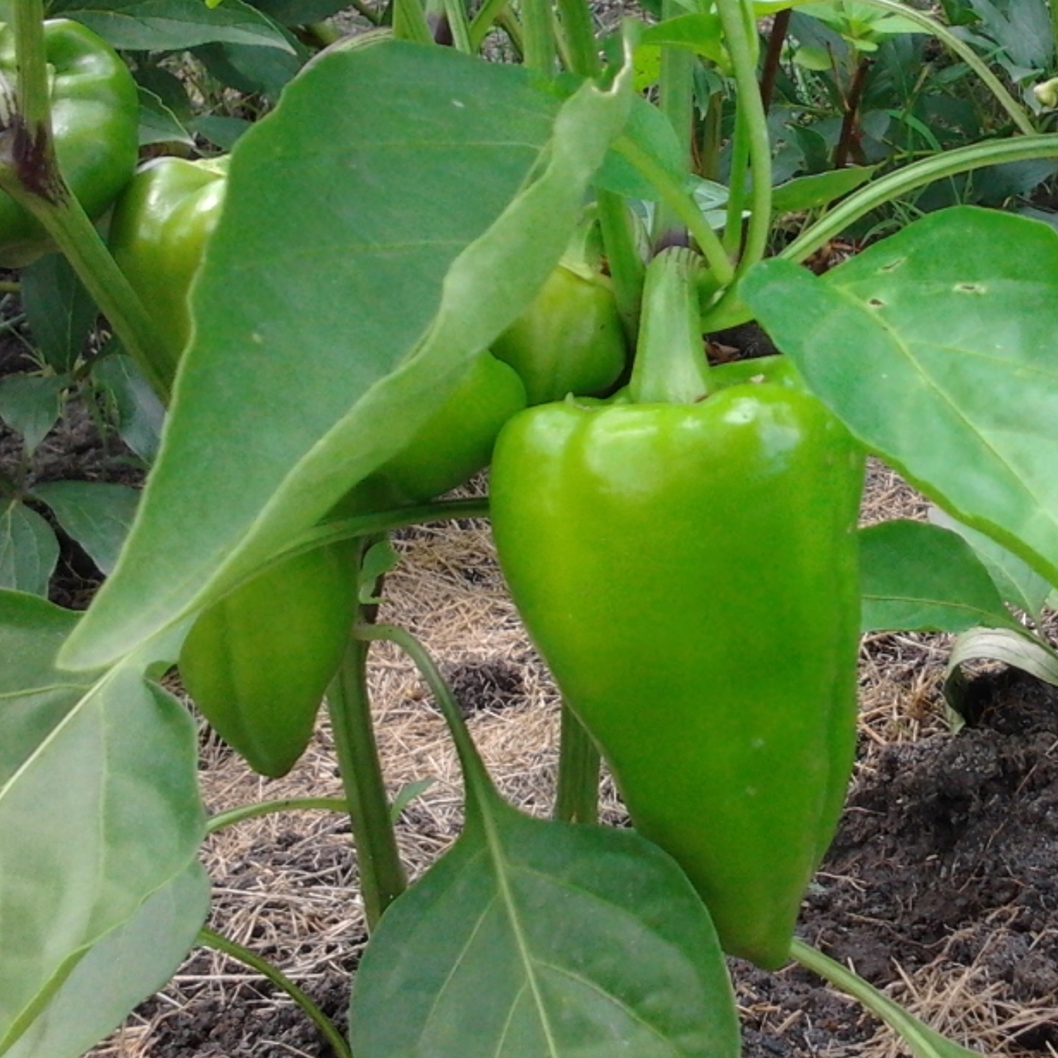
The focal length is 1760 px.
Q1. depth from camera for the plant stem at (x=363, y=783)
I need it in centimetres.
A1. 44.0 cm

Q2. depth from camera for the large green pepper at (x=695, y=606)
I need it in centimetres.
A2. 33.0 cm

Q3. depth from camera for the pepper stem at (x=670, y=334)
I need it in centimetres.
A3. 33.8 cm

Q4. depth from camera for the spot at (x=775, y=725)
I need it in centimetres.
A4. 34.9 cm

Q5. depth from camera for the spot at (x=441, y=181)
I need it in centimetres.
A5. 28.3 cm

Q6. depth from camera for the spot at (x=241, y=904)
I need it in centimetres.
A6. 60.7 cm

